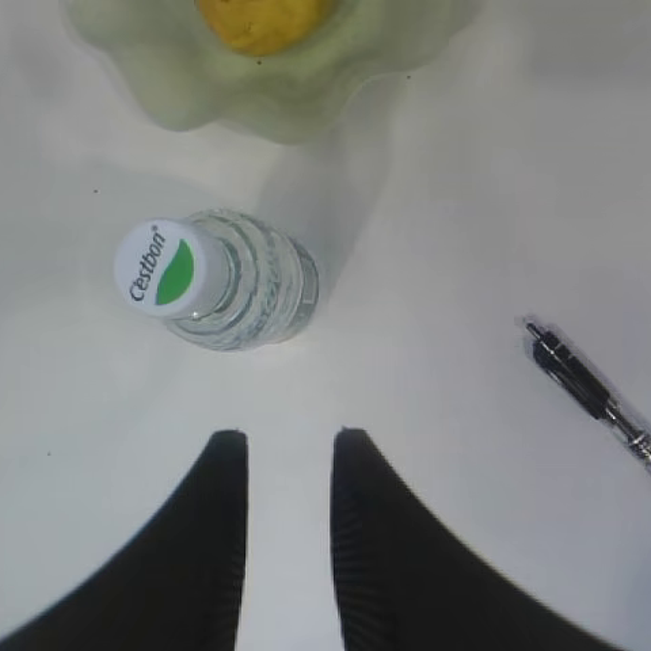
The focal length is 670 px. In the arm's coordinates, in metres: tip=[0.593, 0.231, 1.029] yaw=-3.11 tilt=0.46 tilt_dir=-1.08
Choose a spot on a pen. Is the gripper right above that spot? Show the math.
Pen: at (551, 353)
Going straight down, the gripper lands at: (380, 378)
Offset right in the image ≈ 0.087 m
Offset up in the image ≈ 0.016 m
Image right, in the arm's axes = (cos(yaw), sin(yaw)) = (cos(-3.11), sin(-3.11)) = (-1.000, -0.032)
Image up, in the arm's axes = (-sin(yaw), cos(yaw)) = (0.032, -1.000)
Move = offset right × image right + offset up × image up = 0.087 × (-1.000, -0.032) + 0.016 × (0.032, -1.000) = (-0.086, -0.019) m
Target = tip + move = (0.593, 0.231) + (-0.086, -0.019) = (0.507, 0.212) m
Distance to move = √((-0.086)² + (-0.019)²) = 0.088 m
Lined up (within 0.02 m)? 0.088 ≥ 0.02, so no
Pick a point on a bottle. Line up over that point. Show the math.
Bottle: at (228, 281)
Going straight down, the gripper lands at: (380, 378)
Offset right in the image ≈ -0.040 m
Offset up in the image ≈ 0.043 m
Image right, in the arm's axes = (cos(yaw), sin(yaw)) = (cos(-3.11), sin(-3.11)) = (-1.000, -0.032)
Image up, in the arm's axes = (-sin(yaw), cos(yaw)) = (0.032, -1.000)
Move = offset right × image right + offset up × image up = -0.040 × (-1.000, -0.032) + 0.043 × (0.032, -1.000) = (0.041, -0.042) m
Target = tip + move = (0.593, 0.231) + (0.041, -0.042) = (0.634, 0.189) m
Distance to move = √(0.041² + (-0.042)²) = 0.059 m
Lined up to begin with (within 0.02 m)? 0.059 ≥ 0.02, so no
